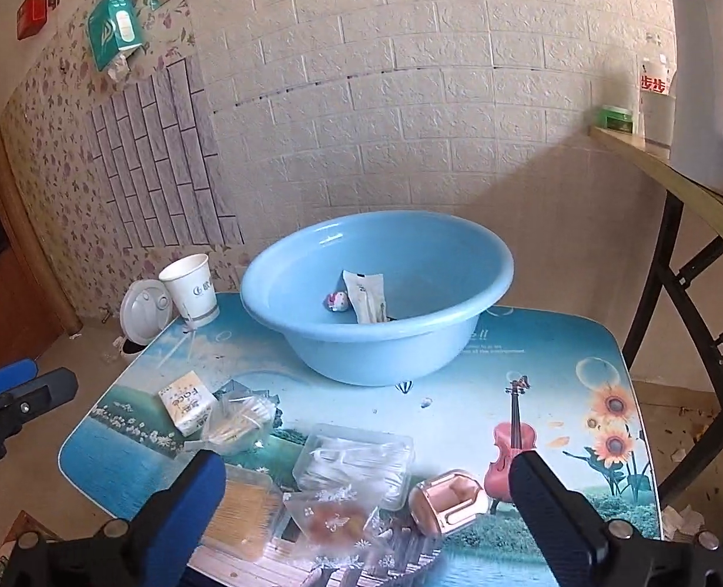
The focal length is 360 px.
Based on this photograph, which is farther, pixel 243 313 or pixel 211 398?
pixel 243 313

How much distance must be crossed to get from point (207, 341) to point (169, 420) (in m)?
0.134

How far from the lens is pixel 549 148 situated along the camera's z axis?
0.631m

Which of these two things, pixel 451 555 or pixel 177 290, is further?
pixel 177 290

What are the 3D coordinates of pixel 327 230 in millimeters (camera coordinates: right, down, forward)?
(-42, -80, 443)

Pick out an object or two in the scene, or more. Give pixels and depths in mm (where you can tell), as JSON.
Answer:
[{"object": "printed blue table", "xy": [542, 369], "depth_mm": 315}, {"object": "clear lidded tray", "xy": [355, 457]}, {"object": "round light-blue plastic basin", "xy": [307, 351], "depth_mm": 300}]

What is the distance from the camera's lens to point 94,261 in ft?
4.596

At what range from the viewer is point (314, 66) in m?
0.695

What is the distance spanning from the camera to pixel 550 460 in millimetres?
229

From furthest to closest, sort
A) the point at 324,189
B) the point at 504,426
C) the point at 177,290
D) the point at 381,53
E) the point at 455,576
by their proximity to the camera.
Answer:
the point at 324,189 > the point at 381,53 > the point at 177,290 > the point at 504,426 > the point at 455,576

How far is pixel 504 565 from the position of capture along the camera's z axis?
16.6 cm

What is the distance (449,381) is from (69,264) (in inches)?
82.74

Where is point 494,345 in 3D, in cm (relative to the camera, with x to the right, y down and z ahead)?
(13.9, 5.1, 35.5)

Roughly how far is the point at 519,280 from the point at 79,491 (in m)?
0.913

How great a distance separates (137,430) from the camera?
308mm

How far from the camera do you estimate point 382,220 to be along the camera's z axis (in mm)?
446

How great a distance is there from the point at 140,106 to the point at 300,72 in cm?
57.8

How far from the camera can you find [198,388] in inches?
12.66
